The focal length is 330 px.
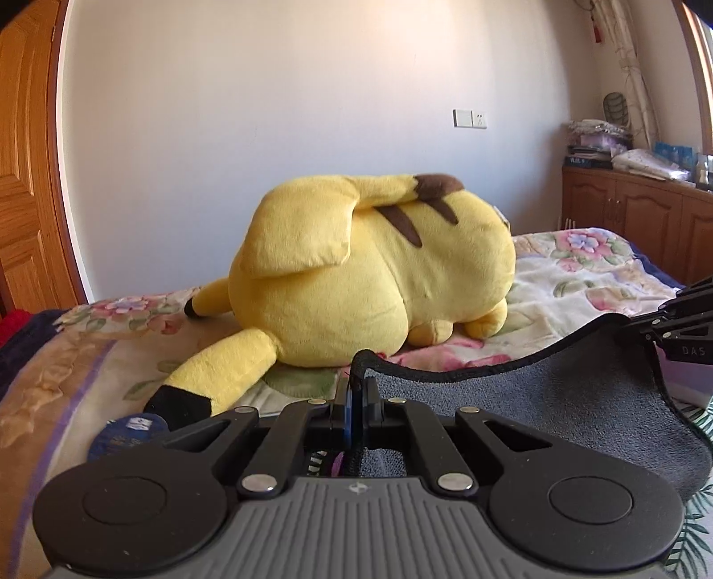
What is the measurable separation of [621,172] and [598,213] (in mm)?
259

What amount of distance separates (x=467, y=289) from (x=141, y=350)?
0.48m

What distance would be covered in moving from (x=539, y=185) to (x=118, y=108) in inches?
81.83

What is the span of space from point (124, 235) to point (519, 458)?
1646mm

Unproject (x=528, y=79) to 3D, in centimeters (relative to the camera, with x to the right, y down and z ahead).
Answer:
(85.4, -116.9, 122.6)

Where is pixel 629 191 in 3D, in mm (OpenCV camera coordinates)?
(1193, -523, 1042)

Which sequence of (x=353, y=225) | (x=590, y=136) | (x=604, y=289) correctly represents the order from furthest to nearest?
1. (x=590, y=136)
2. (x=604, y=289)
3. (x=353, y=225)

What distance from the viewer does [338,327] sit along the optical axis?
0.36 m

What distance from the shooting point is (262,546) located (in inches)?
1.65

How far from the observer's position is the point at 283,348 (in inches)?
13.82

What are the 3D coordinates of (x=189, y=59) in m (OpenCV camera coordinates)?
(-0.728, -1.057, 0.960)

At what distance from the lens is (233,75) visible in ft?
3.43

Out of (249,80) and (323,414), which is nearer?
(323,414)

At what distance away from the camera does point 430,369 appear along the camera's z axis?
37.0cm

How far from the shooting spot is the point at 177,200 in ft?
3.98

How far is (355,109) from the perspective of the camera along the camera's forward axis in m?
1.21

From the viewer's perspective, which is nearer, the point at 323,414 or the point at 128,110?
the point at 323,414

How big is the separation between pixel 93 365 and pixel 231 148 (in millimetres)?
1117

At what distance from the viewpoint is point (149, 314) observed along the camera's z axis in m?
0.54

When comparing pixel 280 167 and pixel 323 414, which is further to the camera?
pixel 280 167

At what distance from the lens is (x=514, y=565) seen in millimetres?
36

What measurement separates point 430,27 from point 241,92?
2.946 ft

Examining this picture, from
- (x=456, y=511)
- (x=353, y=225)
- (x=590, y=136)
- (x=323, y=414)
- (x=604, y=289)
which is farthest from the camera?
(x=590, y=136)
